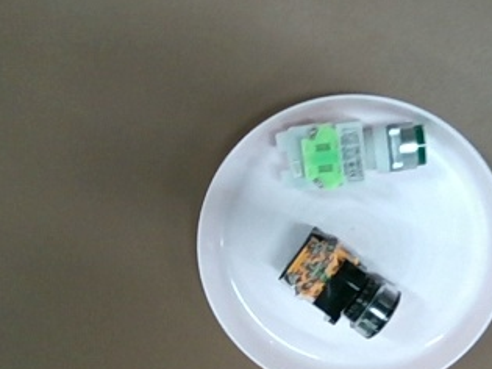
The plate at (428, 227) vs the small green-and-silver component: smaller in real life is the small green-and-silver component.
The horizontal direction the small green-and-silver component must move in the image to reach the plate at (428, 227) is right.
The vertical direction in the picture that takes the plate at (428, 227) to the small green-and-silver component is up.
